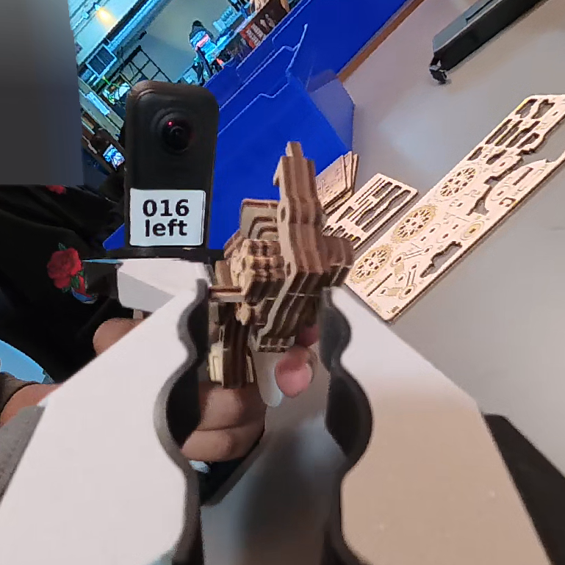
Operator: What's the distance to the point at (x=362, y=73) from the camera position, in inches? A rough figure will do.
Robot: approximately 33 inches
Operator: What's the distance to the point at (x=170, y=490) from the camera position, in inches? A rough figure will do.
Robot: approximately 3 inches
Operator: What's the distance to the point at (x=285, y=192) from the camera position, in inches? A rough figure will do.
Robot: approximately 6 inches
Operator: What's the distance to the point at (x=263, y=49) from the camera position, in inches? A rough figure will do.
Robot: approximately 40 inches
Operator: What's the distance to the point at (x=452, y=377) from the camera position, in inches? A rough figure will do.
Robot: approximately 10 inches
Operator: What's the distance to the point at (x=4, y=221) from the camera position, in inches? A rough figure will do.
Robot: approximately 47 inches
